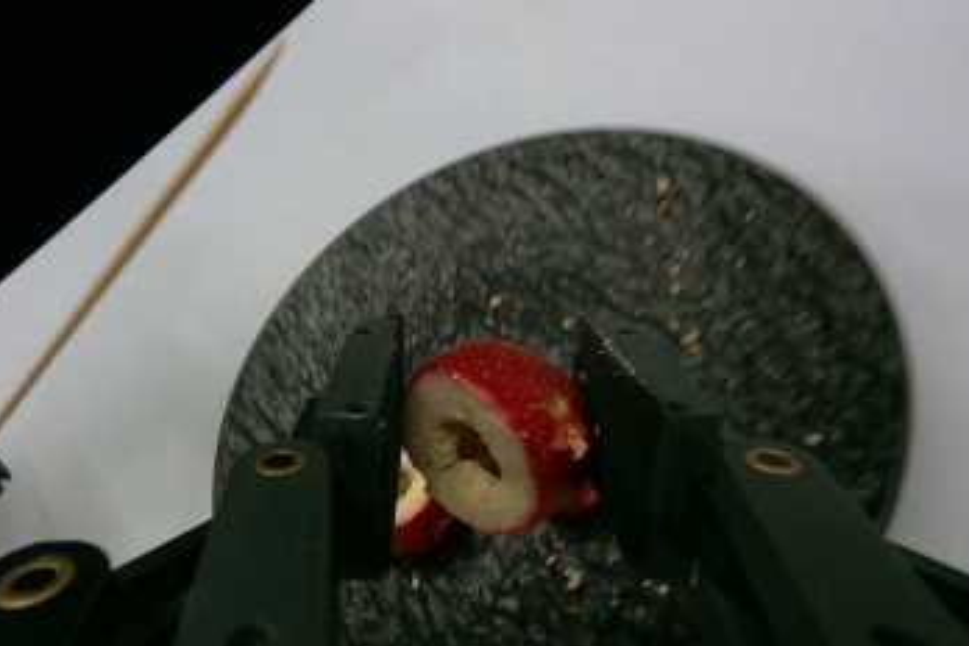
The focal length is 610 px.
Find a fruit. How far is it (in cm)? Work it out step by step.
Pixel: (497, 432)
Edges: (466, 344), (528, 523)
Size in pixels = √((528 − 466)² + (523 − 344)²) = 189 px
Real size ≈ 3.0 cm
Depth = focal length × real size / size in pixels = 610 × 3.0 / 189 = 9.7 cm
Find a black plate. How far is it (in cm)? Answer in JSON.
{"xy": [636, 226], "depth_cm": 20.3}
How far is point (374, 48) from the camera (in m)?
0.41
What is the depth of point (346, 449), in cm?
7.3
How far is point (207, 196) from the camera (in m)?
0.39
